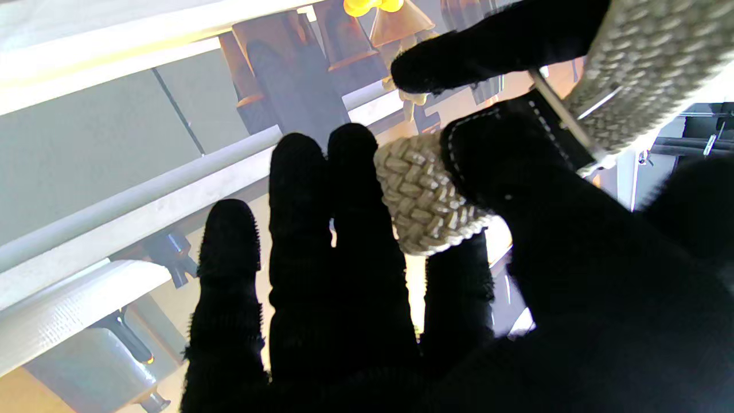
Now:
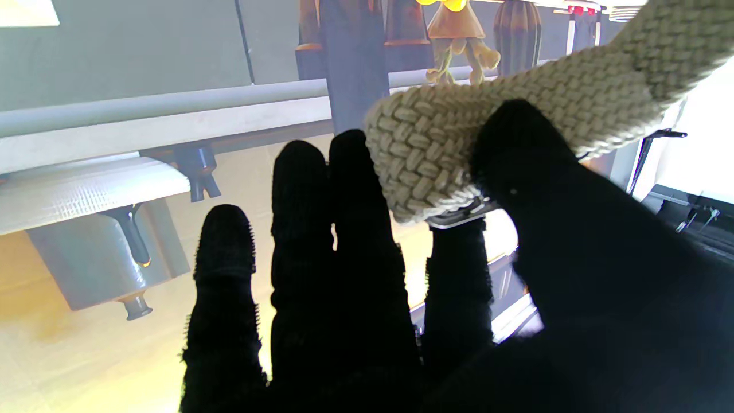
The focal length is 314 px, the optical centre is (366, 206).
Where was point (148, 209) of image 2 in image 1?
[135, 309]
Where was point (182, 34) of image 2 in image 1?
[116, 131]
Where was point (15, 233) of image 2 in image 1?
[12, 371]
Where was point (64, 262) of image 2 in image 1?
[69, 383]
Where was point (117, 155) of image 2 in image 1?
[88, 268]
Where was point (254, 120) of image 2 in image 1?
[215, 190]
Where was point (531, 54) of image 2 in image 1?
hidden
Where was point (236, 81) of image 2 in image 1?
[185, 158]
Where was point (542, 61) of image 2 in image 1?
hidden
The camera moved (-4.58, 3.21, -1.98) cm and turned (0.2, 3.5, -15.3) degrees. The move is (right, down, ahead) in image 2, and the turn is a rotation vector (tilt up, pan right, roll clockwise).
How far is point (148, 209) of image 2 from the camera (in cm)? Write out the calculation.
Same point in image 1: (135, 309)
Lens distortion: small
Corrected for the turn = (135, 309) rotated by (-0.2, -3.5, 15.3) degrees = (83, 245)
Disparity in x = 83 - 148 = -65 px
Pixels from centre = 83 - 366 = -283 px
Depth = (focal length * move right - pixels from centre * move ahead) / disparity = (314 * (-4.58) - (-283) * (-1.98)) / (-65) = (-1438.12 - 560.34) / (-65) = -1998.46 / (-65) = 30.7 cm
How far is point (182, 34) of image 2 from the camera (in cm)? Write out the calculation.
Same point in image 1: (116, 131)
Lens distortion: small
Corrected for the turn = (116, 131) rotated by (-0.2, -3.5, 15.3) degrees = (114, 59)
Disparity in x = 114 - 182 = -68 px
Pixels from centre = 114 - 366 = -252 px
Depth = (focal length * move right - pixels from centre * move ahead) / disparity = (314 * (-4.58) - (-252) * (-1.98)) / (-68) = (-1438.12 - 498.96) / (-68) = -1937.08 / (-68) = 28.5 cm
